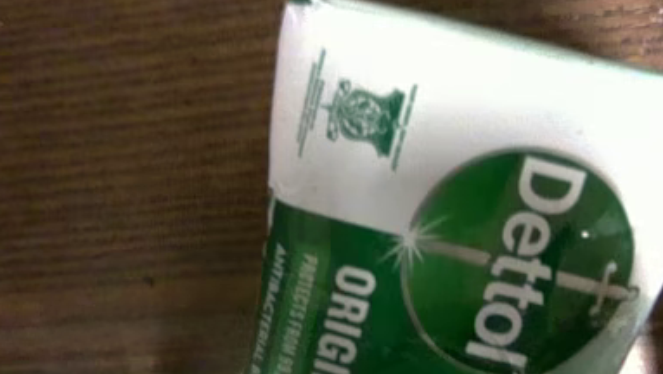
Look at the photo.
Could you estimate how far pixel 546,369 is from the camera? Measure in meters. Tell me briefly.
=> I'd say 0.065 meters.
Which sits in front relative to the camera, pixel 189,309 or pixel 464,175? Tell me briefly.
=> Pixel 464,175, it seems.
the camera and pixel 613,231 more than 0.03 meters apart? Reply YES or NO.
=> YES
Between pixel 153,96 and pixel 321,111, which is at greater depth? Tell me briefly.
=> That's pixel 153,96.
